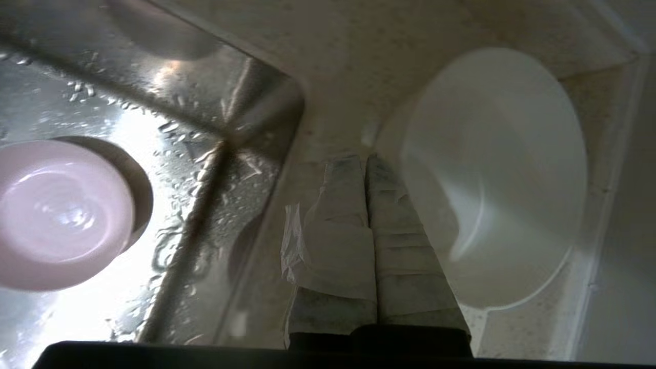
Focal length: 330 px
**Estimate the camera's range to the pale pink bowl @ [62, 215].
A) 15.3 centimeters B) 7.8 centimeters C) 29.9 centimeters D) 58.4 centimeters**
C

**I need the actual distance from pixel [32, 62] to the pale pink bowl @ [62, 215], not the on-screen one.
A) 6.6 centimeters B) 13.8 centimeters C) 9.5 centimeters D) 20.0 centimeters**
B

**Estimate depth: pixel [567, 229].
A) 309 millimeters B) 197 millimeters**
B

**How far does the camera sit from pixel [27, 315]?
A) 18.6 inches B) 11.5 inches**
B

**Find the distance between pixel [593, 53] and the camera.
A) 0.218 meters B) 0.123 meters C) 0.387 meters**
A

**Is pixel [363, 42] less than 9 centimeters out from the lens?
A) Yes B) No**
B

